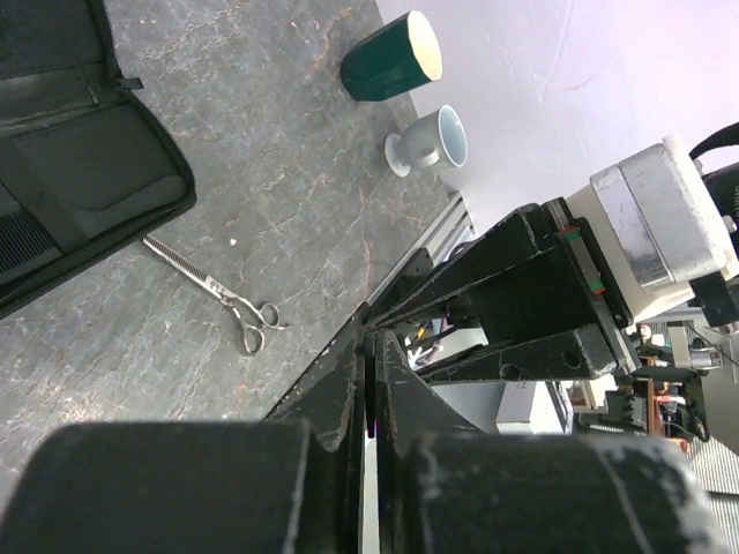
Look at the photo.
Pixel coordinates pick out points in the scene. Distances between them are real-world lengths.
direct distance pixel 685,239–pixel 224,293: 346 millimeters
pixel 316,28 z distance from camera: 562 millimeters
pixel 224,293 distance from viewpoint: 395 millimeters
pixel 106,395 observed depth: 309 millimeters
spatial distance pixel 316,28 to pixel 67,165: 377 millimeters
